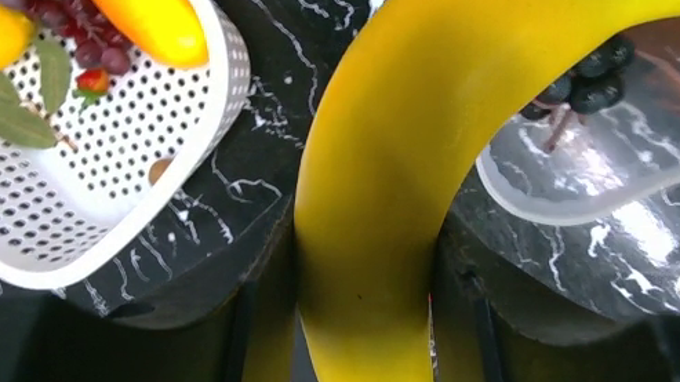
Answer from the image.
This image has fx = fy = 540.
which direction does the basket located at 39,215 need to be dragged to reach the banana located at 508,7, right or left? right
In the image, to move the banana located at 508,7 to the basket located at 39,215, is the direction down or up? down
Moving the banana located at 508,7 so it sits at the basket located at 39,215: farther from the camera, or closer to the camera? farther
